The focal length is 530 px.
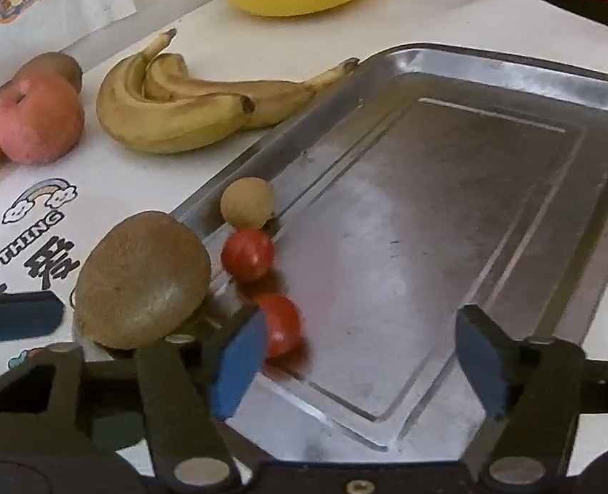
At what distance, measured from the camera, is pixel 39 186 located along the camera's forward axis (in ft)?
1.128

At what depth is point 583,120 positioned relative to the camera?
0.284 m

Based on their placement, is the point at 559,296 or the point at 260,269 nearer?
the point at 559,296

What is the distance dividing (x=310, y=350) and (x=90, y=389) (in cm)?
14.7

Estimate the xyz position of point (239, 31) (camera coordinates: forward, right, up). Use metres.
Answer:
(0.458, -0.062, 0.193)

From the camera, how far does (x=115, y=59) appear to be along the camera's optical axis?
46.3cm

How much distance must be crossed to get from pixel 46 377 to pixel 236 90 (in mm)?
268

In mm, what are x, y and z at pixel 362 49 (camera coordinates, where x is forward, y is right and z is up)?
(398, 45, 154)

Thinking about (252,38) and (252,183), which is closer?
(252,183)

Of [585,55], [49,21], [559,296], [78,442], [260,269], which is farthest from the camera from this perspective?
[49,21]

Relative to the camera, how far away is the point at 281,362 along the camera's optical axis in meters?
0.220

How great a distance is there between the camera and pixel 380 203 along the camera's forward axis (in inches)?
10.84

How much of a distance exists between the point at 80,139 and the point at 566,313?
1.134 feet

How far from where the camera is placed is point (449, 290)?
0.227 metres

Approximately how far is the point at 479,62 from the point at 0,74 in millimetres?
393

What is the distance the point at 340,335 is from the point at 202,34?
35.7cm

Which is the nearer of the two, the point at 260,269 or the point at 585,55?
the point at 260,269

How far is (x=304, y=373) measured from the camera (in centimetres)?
21.4

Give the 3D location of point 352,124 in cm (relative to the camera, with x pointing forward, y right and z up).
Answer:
(32.8, 3.0, 7.6)

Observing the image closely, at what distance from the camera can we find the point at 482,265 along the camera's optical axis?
9.11 inches

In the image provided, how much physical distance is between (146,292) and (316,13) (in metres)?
0.347

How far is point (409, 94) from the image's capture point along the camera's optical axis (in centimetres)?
34.0

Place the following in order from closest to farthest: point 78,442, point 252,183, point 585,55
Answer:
point 78,442 < point 252,183 < point 585,55
